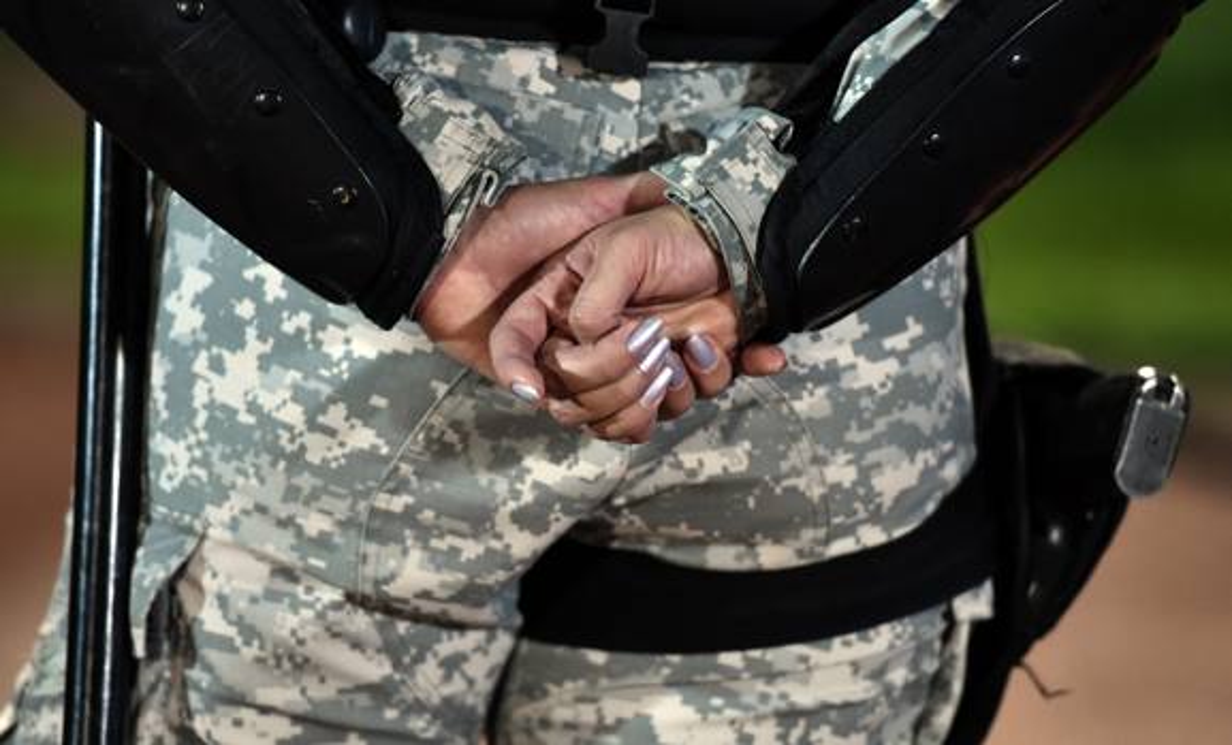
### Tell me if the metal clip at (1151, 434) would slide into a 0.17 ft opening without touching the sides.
yes

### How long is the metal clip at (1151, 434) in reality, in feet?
0.2

